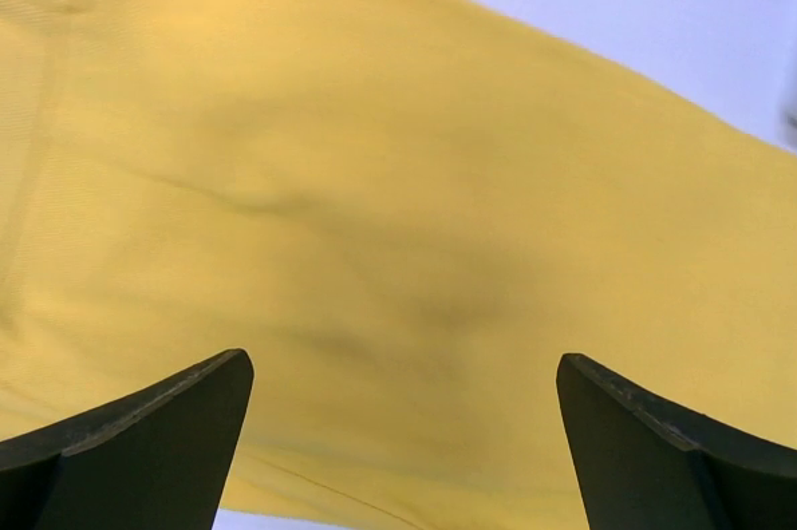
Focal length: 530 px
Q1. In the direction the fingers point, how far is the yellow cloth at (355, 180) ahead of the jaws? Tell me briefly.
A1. Approximately 12.7 centimetres.

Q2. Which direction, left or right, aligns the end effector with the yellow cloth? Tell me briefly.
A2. My answer: left.

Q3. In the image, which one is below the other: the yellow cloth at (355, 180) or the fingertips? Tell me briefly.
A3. In the image, the fingertips are below the yellow cloth at (355, 180).

